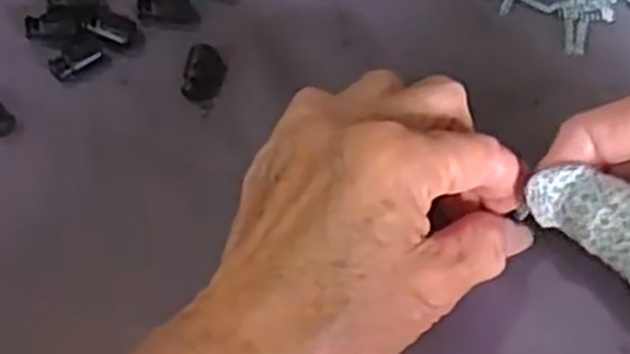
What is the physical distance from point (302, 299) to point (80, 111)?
12.7 centimetres

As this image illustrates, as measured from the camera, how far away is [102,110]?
0.33 meters

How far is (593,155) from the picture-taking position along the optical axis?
0.29 meters

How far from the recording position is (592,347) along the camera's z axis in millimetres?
314

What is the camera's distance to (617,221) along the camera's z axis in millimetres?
279

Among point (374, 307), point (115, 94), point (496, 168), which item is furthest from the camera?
point (115, 94)

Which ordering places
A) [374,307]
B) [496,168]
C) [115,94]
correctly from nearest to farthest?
[374,307] < [496,168] < [115,94]

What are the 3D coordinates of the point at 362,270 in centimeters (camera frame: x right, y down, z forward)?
(1.3, 2.7, 25.6)

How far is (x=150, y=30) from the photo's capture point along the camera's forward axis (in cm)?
34.1

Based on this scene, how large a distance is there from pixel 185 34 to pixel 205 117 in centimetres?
3.6

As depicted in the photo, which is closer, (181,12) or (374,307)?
(374,307)

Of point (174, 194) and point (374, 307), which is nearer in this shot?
point (374, 307)

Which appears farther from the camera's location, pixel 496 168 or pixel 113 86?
pixel 113 86

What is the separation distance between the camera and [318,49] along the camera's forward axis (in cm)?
34.4

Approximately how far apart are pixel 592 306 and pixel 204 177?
143 mm

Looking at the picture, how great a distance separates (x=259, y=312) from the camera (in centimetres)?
25.2

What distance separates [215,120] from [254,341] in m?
0.11

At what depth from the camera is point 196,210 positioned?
12.11 inches

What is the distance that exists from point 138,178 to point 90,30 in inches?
2.59

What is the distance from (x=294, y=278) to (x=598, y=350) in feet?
0.40

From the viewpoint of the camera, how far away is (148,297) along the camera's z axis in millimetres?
291

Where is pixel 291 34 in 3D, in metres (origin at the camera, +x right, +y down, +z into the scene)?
(-0.010, -0.055, 0.346)

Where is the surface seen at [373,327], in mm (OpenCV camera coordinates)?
(17, 44, 260)
